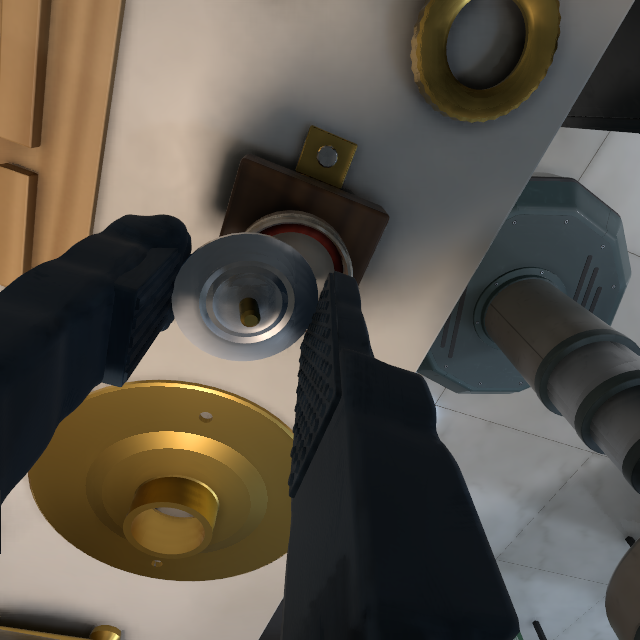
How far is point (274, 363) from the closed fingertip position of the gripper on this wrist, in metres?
0.114

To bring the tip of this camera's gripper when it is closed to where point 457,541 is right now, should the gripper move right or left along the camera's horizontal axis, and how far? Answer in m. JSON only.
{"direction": "right", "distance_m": 0.021}

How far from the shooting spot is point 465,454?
1.344 m

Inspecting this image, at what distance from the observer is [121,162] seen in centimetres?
19.6

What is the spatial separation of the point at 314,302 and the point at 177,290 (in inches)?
1.70

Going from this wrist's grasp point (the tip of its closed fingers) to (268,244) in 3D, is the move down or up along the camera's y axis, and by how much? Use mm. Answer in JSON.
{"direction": "up", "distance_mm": 19}

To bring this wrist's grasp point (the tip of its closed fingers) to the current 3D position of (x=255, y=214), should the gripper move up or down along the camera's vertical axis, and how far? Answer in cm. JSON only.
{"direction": "up", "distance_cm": 4.4}

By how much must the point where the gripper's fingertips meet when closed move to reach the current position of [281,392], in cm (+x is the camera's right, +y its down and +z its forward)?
(-2.2, 5.0, 11.7)

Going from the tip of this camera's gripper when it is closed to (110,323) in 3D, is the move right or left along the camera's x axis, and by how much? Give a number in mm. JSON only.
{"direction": "left", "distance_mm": 44}

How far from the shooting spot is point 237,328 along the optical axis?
13.5cm

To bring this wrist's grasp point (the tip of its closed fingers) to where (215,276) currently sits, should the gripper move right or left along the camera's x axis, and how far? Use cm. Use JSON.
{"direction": "left", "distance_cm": 2.9}

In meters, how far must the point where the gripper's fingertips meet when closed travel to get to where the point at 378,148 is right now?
0.099

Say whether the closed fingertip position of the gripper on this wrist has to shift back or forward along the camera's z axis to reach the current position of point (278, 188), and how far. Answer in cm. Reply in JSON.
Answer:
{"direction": "forward", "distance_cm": 3.8}

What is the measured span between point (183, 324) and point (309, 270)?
1.71 inches

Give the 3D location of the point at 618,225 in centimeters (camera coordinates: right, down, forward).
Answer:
(60.5, -19.2, 83.4)

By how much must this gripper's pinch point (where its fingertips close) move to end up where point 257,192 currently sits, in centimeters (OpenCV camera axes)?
(-2.5, -5.3, 3.8)

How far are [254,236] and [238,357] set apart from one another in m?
0.044

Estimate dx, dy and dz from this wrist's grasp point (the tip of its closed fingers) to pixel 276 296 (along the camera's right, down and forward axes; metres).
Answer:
(-0.011, -0.004, -0.012)

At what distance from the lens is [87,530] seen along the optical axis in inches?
12.16

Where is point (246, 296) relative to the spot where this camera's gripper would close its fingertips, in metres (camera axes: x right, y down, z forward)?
(-0.020, -0.003, -0.017)
